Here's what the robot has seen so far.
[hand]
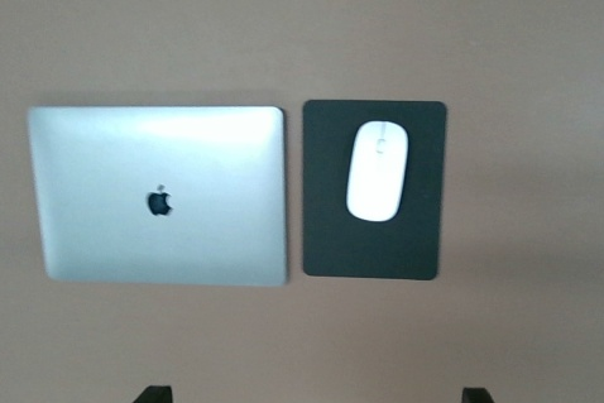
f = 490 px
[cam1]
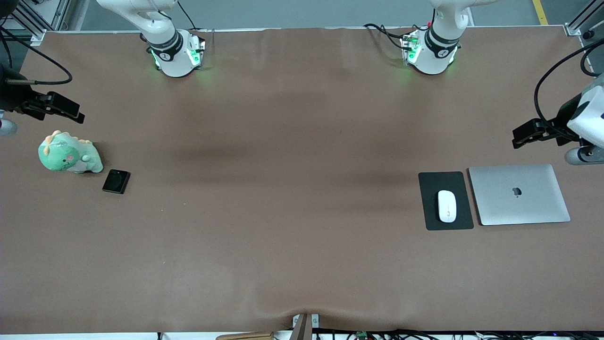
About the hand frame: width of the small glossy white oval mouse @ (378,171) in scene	6.1 cm
